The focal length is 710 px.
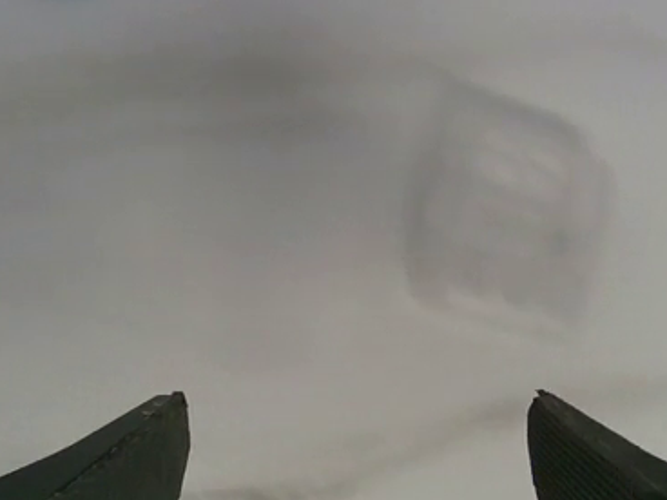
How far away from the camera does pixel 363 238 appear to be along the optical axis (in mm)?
223

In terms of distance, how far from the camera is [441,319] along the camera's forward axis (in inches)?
8.94

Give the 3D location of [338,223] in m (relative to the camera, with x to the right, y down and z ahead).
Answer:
(0.002, -0.008, 0.221)

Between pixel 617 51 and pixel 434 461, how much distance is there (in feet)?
0.494

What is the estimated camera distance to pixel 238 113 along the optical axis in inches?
8.50

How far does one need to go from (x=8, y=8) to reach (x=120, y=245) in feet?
0.233

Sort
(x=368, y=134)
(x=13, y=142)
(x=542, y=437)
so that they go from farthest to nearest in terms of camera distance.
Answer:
1. (x=368, y=134)
2. (x=13, y=142)
3. (x=542, y=437)

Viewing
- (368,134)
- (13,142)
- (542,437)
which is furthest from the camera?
(368,134)

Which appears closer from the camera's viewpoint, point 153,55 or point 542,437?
point 542,437

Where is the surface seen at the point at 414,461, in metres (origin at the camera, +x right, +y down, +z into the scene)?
(0.026, 0.068, 0.224)

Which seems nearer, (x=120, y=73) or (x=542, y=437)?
(x=542, y=437)

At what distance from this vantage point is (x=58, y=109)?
20.6 cm

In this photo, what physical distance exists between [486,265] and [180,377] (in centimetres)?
10.3

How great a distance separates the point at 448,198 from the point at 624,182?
65 millimetres

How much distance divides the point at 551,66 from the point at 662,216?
65mm

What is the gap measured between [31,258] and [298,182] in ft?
0.260

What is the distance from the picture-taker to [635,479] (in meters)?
0.092

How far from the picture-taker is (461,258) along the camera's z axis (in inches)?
9.03

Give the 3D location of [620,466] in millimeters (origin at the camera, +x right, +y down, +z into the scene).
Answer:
(41, 31, 97)

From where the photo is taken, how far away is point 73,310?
204mm

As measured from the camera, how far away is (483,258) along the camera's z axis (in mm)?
231

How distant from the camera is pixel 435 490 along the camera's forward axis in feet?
0.738

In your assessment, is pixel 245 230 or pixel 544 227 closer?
pixel 245 230
